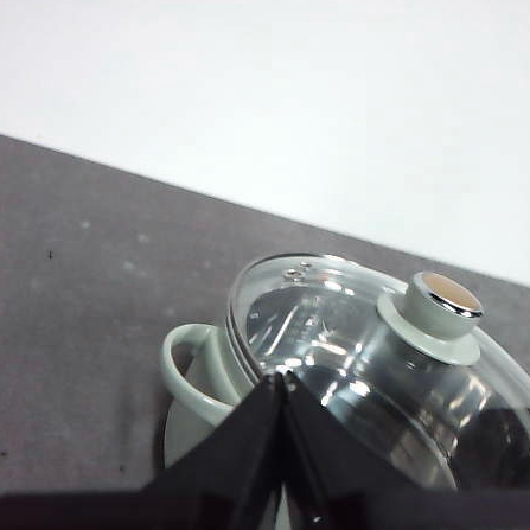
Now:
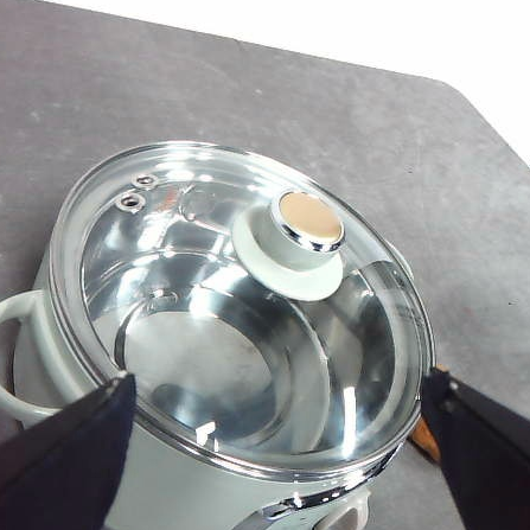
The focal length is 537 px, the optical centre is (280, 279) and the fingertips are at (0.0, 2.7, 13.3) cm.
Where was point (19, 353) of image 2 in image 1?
[173, 411]
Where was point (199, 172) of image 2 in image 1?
[343, 285]
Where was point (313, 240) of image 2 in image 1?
[455, 305]
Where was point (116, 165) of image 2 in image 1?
[273, 263]
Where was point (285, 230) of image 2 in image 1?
[430, 296]
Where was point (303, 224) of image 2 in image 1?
[446, 293]
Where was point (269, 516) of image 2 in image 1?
out of view
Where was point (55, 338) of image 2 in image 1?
[225, 361]
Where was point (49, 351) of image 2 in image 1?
[218, 371]
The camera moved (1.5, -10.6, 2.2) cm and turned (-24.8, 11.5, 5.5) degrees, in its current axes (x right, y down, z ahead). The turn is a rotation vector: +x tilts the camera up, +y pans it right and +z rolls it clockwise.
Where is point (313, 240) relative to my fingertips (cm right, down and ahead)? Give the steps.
Same point in image 1: (455, 305)
Lens distortion: small
With the camera's turn undone = (455, 305) rotated by (24.8, -11.5, -5.5) degrees = (340, 53)
Shift in y = 53 − 240 = -187 px
Pixels from centre = 53 − 279 = -226 px
Depth = (focal length × move down − pixels from centre × move ahead) / shift = (537 × (-10.6) − (-226) × 2.2) / (-187) = (-5692.2 − (-497.2)) / (-187) = -5195 / (-187) = 27.8 cm
Right of the camera = (x − centre x) × depth / focal length = (313 − 280) × 27.8 / 537 = 1.7 cm
Down from the camera = (y − centre y) × depth / focal length = (240 − 279) × 27.8 / 537 = -2.0 cm
From the fingertips = (right, down, depth) − fingertips = (1.7, -2.0, 27.8) − (0.0, 2.7, 13.3) = (1.7, -4.7, 14.5) cm
Between the fingers? no
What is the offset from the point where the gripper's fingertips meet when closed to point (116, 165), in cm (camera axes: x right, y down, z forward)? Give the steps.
Same point in image 1: (273, 263)
Lens distortion: small
With the camera's turn undone = (273, 263) rotated by (24.8, -11.5, -5.5) degrees = (140, 14)
Shift in y = 14 − 165 = -151 px
Pixels from centre = 14 − 279 = -265 px
Depth = (focal length × move down − pixels from centre × move ahead) / shift = (537 × (-10.6) − (-265) × 2.2) / (-151) = (-5692.2 − (-583)) / (-151) = -5109.2 / (-151) = 33.8 cm
Right of the camera = (x − centre x) × depth / focal length = (116 − 280) × 33.8 / 537 = -10.3 cm
Down from the camera = (y − centre y) × depth / focal length = (165 − 279) × 33.8 / 537 = -7.2 cm
From the fingertips = (right, down, depth) − fingertips = (-10.3, -7.2, 33.8) − (0.0, 2.7, 13.3) = (-10.3, -9.9, 20.5) cm
Between the fingers? no
